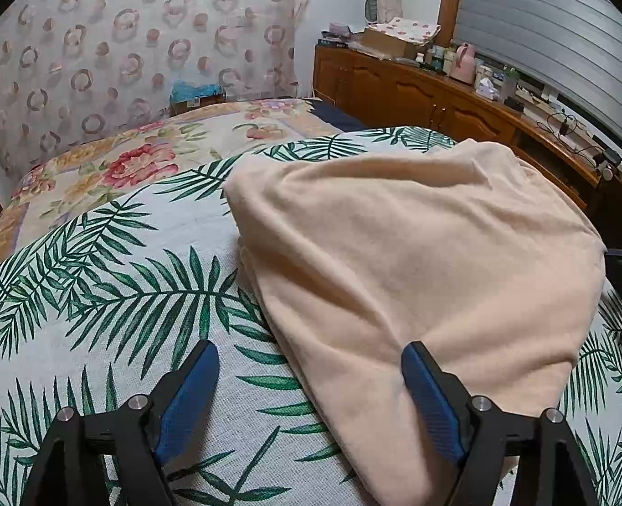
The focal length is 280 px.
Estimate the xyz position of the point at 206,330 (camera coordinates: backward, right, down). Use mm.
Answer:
(-124, -50, 36)

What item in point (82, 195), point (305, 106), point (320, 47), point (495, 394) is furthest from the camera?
point (320, 47)

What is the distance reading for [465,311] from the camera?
113mm

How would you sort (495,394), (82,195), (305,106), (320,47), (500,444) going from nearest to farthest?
1. (500,444)
2. (495,394)
3. (82,195)
4. (305,106)
5. (320,47)

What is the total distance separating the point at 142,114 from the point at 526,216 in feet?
6.32

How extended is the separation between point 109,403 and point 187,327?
57mm

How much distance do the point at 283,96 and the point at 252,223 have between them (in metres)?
1.99

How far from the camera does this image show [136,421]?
57 millimetres

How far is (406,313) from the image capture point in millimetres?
114

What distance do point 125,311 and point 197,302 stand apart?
0.04 metres

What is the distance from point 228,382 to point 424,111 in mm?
1462

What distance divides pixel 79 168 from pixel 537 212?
1.18 metres

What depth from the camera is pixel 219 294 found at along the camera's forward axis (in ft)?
0.45

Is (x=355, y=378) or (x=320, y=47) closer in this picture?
(x=355, y=378)

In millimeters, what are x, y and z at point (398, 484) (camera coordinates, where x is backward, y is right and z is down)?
(-72, 32, 82)

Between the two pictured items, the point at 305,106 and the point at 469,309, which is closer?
the point at 469,309

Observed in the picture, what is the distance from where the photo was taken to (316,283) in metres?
0.12

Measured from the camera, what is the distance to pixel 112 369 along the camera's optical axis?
103mm

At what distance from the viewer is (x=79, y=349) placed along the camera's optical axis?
0.10m

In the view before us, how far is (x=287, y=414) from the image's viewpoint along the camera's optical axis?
0.335ft

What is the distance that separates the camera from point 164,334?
12.0 cm

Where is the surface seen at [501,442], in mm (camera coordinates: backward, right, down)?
(-49, 51, 49)

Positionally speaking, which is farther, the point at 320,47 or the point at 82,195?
the point at 320,47
